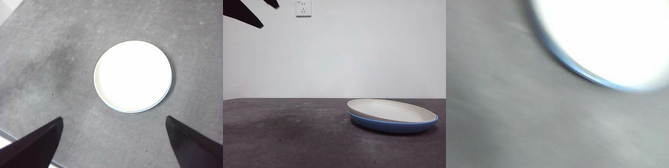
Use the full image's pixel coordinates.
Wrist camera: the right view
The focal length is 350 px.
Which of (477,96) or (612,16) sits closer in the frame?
(477,96)

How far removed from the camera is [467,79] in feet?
1.141

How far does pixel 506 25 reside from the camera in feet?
1.273

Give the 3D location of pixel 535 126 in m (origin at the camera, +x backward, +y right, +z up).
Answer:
(-0.353, -0.022, -0.044)

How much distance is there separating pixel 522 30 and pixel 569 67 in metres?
0.067

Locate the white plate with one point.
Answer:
(605, 8)

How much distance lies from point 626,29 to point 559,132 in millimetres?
176

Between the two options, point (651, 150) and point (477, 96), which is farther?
point (651, 150)

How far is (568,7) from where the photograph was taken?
425mm

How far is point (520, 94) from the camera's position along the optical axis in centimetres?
36.1

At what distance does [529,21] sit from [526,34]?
0.062ft

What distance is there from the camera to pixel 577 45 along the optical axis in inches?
16.02

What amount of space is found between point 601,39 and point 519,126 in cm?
15.5

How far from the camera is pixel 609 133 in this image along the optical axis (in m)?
0.380

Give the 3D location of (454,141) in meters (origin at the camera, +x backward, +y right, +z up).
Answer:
(-0.320, -0.093, -0.052)

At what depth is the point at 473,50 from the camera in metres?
0.362

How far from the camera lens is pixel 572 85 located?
0.388m

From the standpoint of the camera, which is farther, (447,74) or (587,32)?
(587,32)
